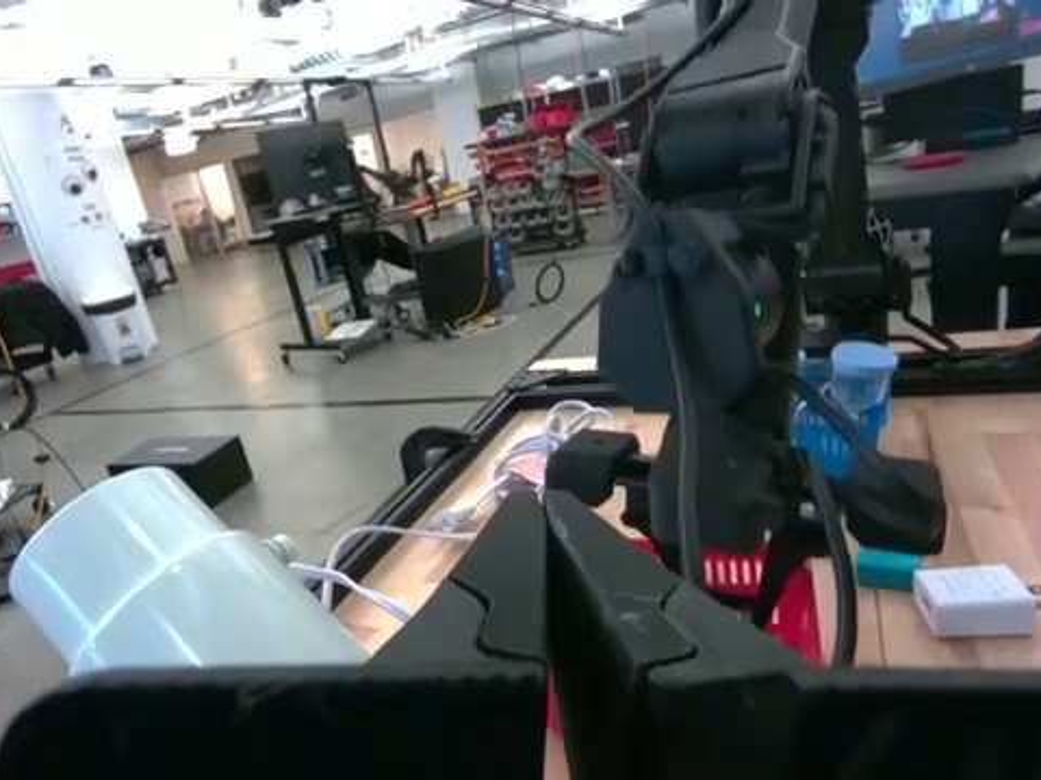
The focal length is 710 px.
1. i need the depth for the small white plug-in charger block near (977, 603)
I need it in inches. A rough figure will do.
Approximately 14 inches.
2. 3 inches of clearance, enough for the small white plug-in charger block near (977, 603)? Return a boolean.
True
